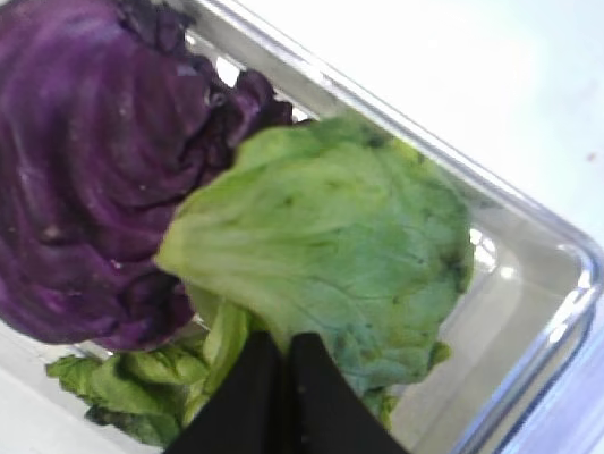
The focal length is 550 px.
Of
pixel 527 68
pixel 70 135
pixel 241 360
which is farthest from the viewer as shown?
pixel 527 68

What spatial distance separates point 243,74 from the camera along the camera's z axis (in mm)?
152

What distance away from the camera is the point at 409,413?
189mm

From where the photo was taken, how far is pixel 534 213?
151 mm

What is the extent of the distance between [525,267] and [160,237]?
0.375 ft

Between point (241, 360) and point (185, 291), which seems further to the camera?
point (185, 291)

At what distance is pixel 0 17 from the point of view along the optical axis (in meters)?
0.150

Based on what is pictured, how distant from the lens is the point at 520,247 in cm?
17.1

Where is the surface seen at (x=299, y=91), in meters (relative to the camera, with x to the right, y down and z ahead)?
(-0.001, -0.038, 0.156)

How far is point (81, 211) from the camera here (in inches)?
5.61

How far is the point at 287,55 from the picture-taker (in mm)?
151

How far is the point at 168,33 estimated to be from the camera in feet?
0.493

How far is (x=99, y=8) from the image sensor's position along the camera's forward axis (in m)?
0.146

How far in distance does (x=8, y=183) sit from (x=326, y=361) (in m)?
0.099

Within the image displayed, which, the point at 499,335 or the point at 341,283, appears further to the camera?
the point at 499,335

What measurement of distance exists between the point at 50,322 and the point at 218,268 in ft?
0.231

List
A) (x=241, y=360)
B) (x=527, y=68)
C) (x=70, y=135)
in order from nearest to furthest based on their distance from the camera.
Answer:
(x=241, y=360) < (x=70, y=135) < (x=527, y=68)

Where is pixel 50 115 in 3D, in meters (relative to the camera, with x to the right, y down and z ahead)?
(-0.065, -0.029, 0.141)

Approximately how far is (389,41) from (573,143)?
0.067 m

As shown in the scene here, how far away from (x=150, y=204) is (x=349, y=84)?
0.069 meters

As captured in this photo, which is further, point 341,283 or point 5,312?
point 5,312

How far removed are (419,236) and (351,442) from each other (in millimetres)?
62

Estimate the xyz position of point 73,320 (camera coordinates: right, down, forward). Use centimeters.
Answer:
(-6.3, 2.6, 15.2)
